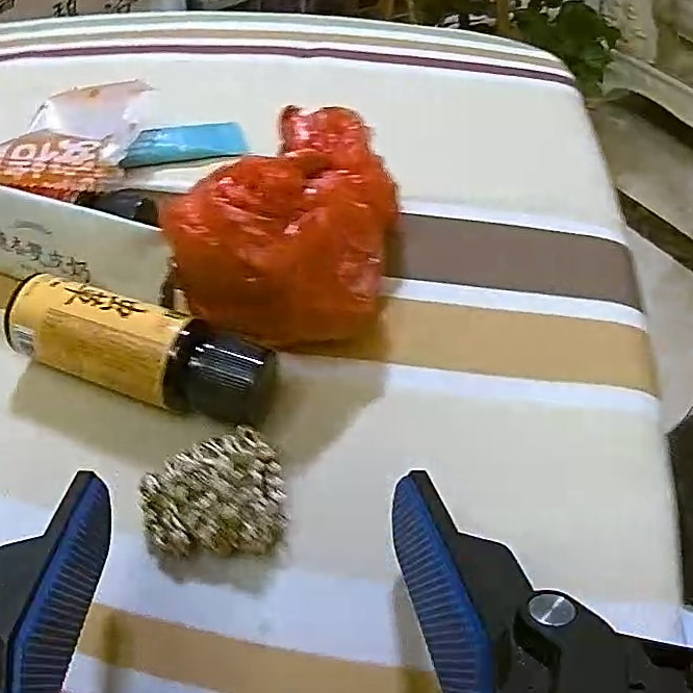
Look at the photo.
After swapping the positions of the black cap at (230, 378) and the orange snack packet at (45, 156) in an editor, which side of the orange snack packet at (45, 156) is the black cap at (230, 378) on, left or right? left
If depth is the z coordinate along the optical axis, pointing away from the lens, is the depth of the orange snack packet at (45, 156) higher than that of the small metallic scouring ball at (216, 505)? yes
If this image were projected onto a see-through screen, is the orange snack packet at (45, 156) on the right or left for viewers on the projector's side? left
